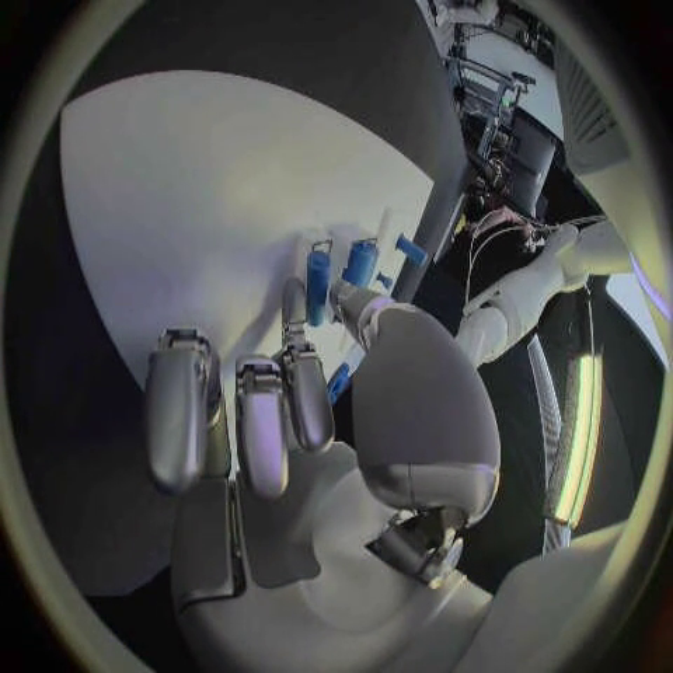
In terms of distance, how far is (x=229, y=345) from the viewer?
0.382 ft

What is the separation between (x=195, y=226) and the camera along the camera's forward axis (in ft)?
0.216

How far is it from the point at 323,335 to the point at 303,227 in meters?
0.118

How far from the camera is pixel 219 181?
6.4cm

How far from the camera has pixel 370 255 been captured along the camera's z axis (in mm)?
142

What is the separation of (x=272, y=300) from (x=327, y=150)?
0.089 m

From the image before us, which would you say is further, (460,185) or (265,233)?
(460,185)

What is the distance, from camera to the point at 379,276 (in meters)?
0.240

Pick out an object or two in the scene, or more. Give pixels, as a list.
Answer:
- upright blue cylinder (318, 281)

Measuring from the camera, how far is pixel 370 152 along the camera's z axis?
0.396 ft

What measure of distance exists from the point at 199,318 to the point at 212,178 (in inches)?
2.32

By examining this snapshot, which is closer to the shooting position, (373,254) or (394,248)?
(373,254)

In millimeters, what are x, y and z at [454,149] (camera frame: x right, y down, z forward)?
(252, -305, 261)

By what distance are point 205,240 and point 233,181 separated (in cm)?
2.6

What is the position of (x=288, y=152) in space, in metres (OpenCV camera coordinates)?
(-0.023, -0.077, 0.080)

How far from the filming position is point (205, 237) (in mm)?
72

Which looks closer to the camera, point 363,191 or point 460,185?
point 363,191

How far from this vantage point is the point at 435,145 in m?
0.195
